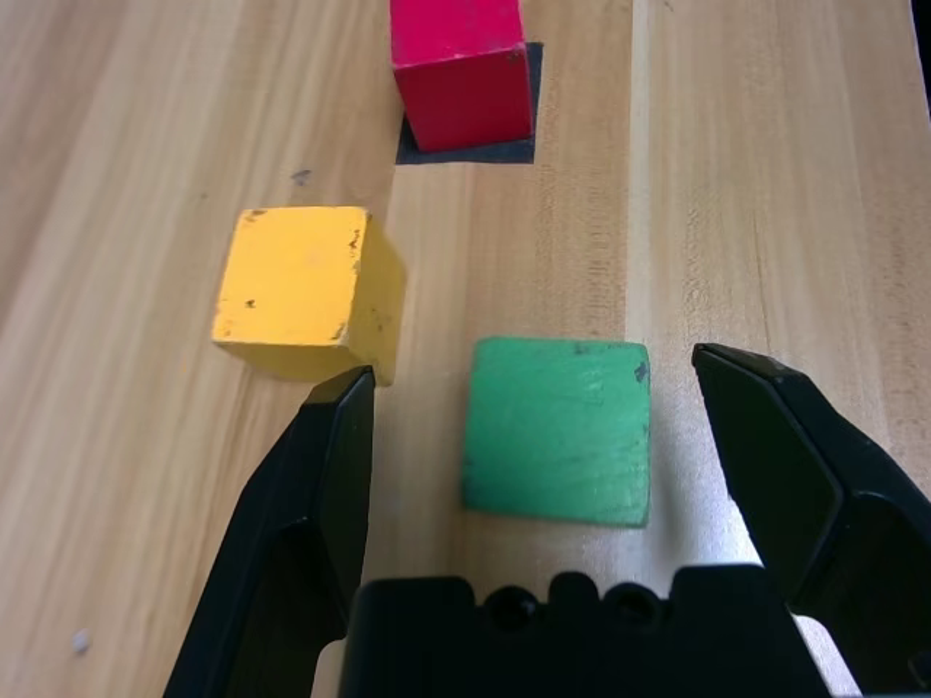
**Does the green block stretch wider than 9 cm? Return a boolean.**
False

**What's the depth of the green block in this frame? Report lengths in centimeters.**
The depth of the green block is 13.1 cm.

